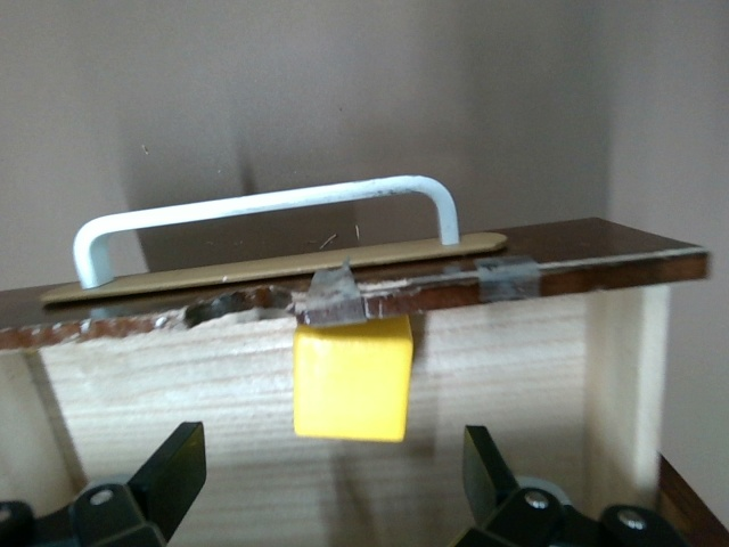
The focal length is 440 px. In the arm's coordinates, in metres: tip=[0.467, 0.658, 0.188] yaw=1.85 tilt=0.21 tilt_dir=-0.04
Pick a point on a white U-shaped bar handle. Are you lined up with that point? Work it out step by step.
White U-shaped bar handle: pixel (92, 259)
Going straight down, the gripper lands at: (345, 393)
Error right in the image ~ -0.116 m
Error up in the image ~ 0.054 m
Image right, in the arm's axes = (cos(yaw), sin(yaw)) = (cos(1.85), sin(1.85)) = (-0.276, 0.961)
Image up, in the arm's axes = (-sin(yaw), cos(yaw)) = (-0.961, -0.276)
Move = error right * image right + error up * image up = -0.116 * (-0.276, 0.961) + 0.054 * (-0.961, -0.276) = (-0.020, -0.126) m
Target = tip + move = (0.467, 0.658) + (-0.020, -0.126) = (0.447, 0.532) m
Distance to move = sqrt((-0.020)**2 + (-0.126)**2) = 0.128 m
Lined up (within 0.02 m)? 0.128 >= 0.02, so no
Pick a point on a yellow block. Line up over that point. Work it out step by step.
Yellow block: pixel (353, 367)
Going straight down, the gripper lands at: (345, 393)
Error right in the image ~ 0.004 m
Error up in the image ~ 0.012 m
Image right, in the arm's axes = (cos(yaw), sin(yaw)) = (cos(1.85), sin(1.85)) = (-0.276, 0.961)
Image up, in the arm's axes = (-sin(yaw), cos(yaw)) = (-0.961, -0.276)
Move = error right * image right + error up * image up = 0.004 * (-0.276, 0.961) + 0.012 * (-0.961, -0.276) = (-0.013, 0.001) m
Target = tip + move = (0.467, 0.658) + (-0.013, 0.001) = (0.454, 0.659) m
Distance to move = sqrt((-0.013)**2 + 0.001**2) = 0.013 m
Lined up to begin with (within 0.02 m)? 0.013 < 0.02, so yes
